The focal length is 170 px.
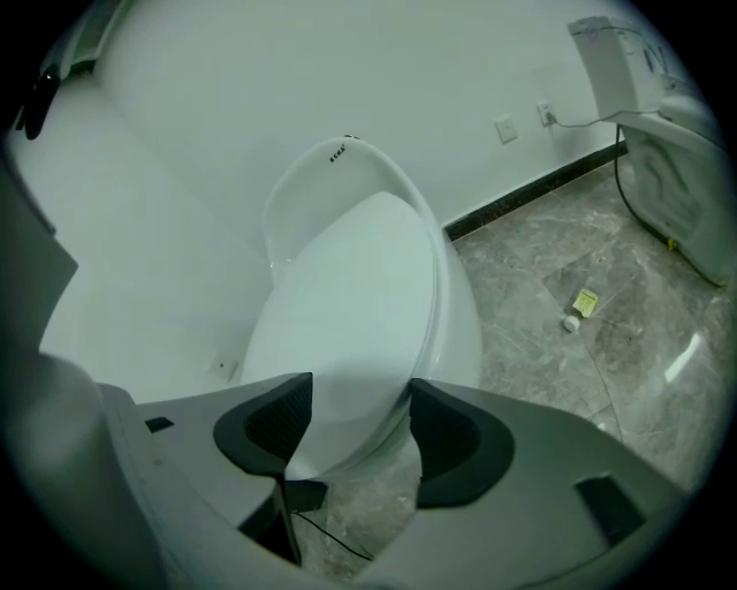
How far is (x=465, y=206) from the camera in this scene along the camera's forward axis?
2.040 feet

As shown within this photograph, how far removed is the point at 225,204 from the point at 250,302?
19.36 inches

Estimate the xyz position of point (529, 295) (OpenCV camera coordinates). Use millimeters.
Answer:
(478, 2, 401)

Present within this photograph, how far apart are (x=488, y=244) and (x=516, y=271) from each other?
0.573 feet

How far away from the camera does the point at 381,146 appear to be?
0.495m

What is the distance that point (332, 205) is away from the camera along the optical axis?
1.199 feet

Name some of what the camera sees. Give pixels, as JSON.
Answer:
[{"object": "lid", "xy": [346, 311]}]

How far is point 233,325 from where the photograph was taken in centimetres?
57.9

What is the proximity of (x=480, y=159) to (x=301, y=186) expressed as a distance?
0.645m

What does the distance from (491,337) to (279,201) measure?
26.62 inches

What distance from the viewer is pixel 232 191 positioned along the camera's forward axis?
23.21 inches

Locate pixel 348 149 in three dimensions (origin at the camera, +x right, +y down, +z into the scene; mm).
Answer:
(-39, -300, 294)

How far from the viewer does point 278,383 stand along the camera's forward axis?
2.81 inches

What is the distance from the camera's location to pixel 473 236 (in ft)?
2.171

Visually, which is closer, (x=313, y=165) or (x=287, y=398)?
(x=287, y=398)

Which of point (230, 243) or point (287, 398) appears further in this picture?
point (230, 243)

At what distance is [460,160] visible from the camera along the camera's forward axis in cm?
49.9

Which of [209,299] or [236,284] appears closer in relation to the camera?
[209,299]
